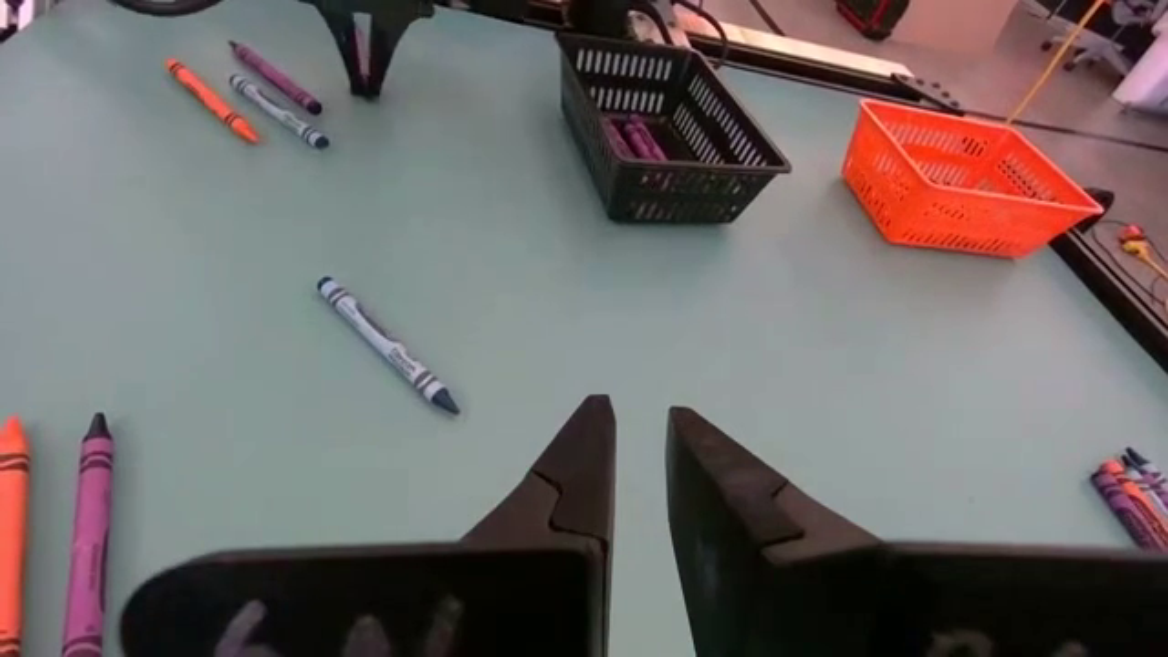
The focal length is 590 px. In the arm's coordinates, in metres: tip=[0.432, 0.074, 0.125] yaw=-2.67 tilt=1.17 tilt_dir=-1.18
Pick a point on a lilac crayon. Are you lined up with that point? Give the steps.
Lilac crayon: pixel (1121, 504)
Going straight down, the gripper lands at: (550, 645)
Error right in the image ≈ 0.283 m
Error up in the image ≈ 0.085 m
Image right, in the arm's axes = (cos(yaw), sin(yaw)) = (cos(-2.67), sin(-2.67)) = (-0.891, -0.454)
Image up, in the arm's axes = (-sin(yaw), cos(yaw)) = (0.454, -0.891)
Move = error right × image right + error up × image up = 0.283 × (-0.891, -0.454) + 0.085 × (0.454, -0.891) = (-0.214, -0.204) m
Goal = tip + move = (0.432, 0.074) + (-0.214, -0.204) = (0.218, -0.130) m
Length of the move = √((-0.214)² + (-0.204)²) = 0.296 m
Lined up (within 0.02 m)? 0.296 ≥ 0.02, so no
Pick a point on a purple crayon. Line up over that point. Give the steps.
Purple crayon: pixel (95, 473)
Going straight down, the gripper lands at: (550, 645)
Error right in the image ≈ -0.151 m
Error up in the image ≈ 0.037 m
Image right, in the arm's axes = (cos(yaw), sin(yaw)) = (cos(-2.67), sin(-2.67)) = (-0.891, -0.454)
Image up, in the arm's axes = (-sin(yaw), cos(yaw)) = (0.454, -0.891)
Move = error right × image right + error up × image up = -0.151 × (-0.891, -0.454) + 0.037 × (0.454, -0.891) = (0.151, 0.036) m
Goal = tip + move = (0.432, 0.074) + (0.151, 0.036) = (0.583, 0.110) m
Length of the move = √(0.151² + 0.036²) = 0.155 m
Lined up already (within 0.02 m)? 0.155 ≥ 0.02, so no
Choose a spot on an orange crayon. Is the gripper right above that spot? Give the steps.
Orange crayon: pixel (179, 72)
Going straight down, the gripper lands at: (550, 645)
Error right in the image ≈ -0.237 m
Error up in the image ≈ 0.281 m
Image right, in the arm's axes = (cos(yaw), sin(yaw)) = (cos(-2.67), sin(-2.67)) = (-0.891, -0.454)
Image up, in the arm's axes = (-sin(yaw), cos(yaw)) = (0.454, -0.891)
Move = error right × image right + error up × image up = -0.237 × (-0.891, -0.454) + 0.281 × (0.454, -0.891) = (0.339, -0.143) m
Goal = tip + move = (0.432, 0.074) + (0.339, -0.143) = (0.771, -0.069) m
Length of the move = √(0.339² + (-0.143)²) = 0.368 m
Lined up (within 0.02 m)? 0.368 ≥ 0.02, so no
